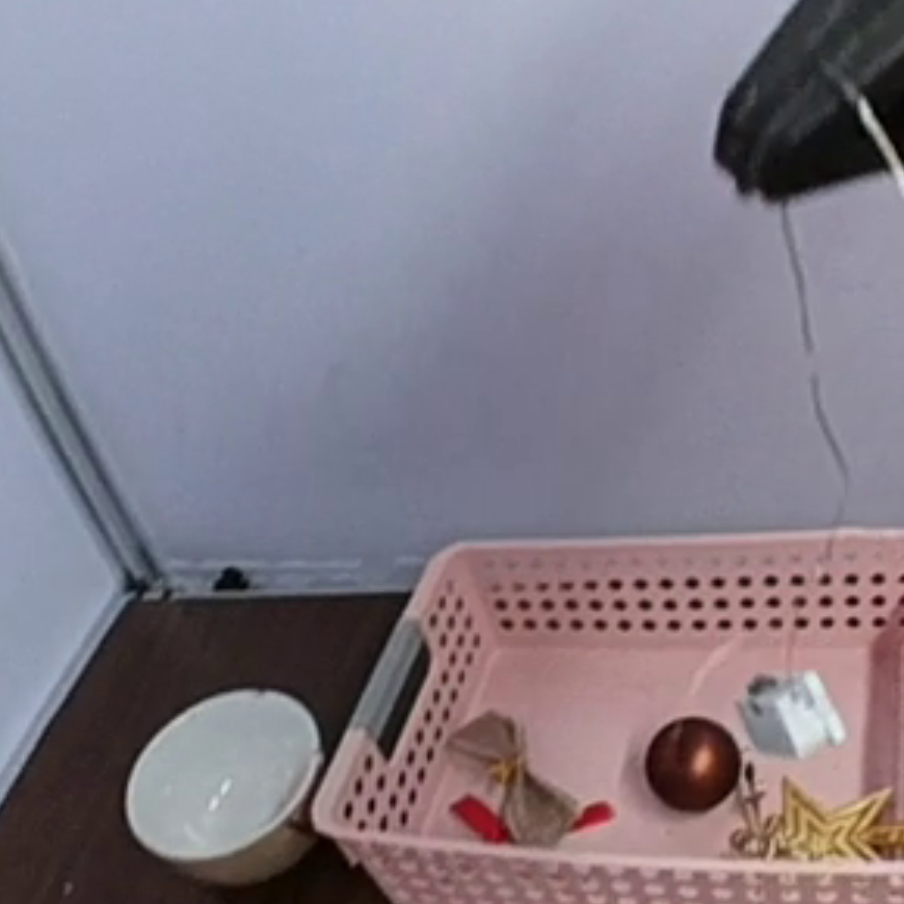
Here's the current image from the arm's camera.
(1) Should a rope on the small white tag at (790,709) be pulled leftwards to centre it in the frame?
Solution: Yes
(2) Pulling the white bowl at (219,783) to centre it in the picture: is the trailing edge its right or left side?
Solution: Left
(3) To hold on to the white bowl at (219,783) for as long as possible while panning, which way should the camera go, right or left?
Solution: Left
(4) To protect a centred gripper from the dark red ball at (690,755), on which side should a bumper pad go, left or right?
Solution: Right
